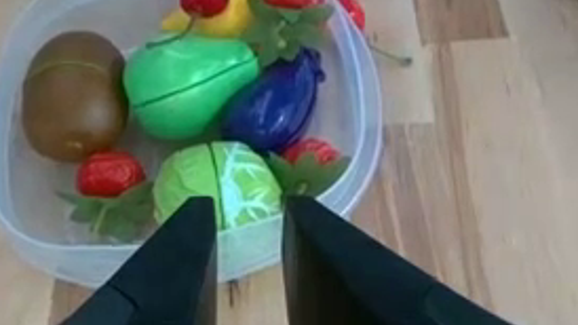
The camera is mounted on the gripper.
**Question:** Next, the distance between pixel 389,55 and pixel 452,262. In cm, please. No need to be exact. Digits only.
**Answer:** 12

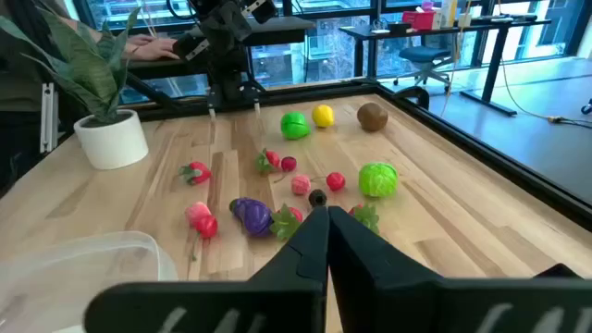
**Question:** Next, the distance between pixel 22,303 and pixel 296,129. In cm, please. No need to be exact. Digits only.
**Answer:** 42

